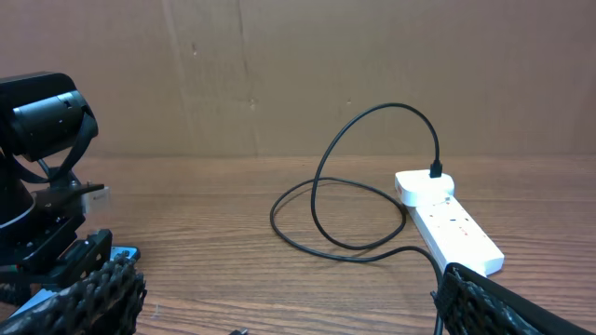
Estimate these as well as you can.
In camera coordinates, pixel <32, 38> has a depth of 62 centimeters.
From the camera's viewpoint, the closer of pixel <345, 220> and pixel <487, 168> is pixel <345, 220>.
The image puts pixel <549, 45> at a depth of 49 centimeters.
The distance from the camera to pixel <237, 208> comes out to 47 centimeters.
